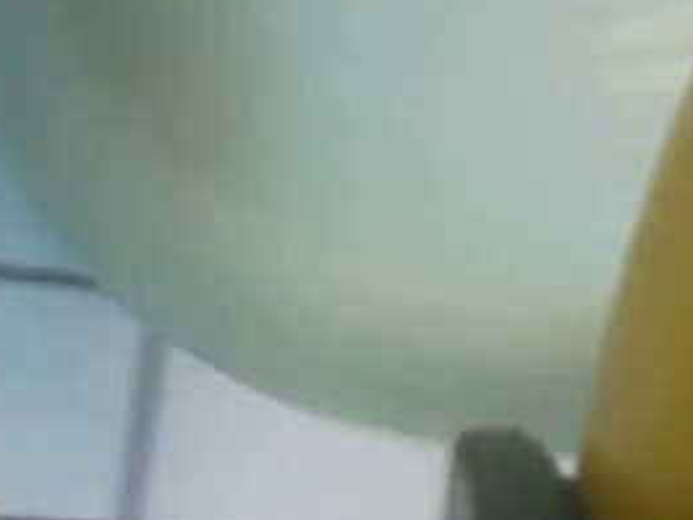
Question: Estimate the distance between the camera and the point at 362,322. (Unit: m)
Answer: 0.234

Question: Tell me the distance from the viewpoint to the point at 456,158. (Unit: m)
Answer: 0.233

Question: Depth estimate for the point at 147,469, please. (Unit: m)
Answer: 0.243

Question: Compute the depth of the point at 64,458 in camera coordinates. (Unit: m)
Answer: 0.241

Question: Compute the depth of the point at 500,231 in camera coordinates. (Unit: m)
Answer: 0.237

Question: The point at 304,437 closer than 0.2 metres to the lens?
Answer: No.

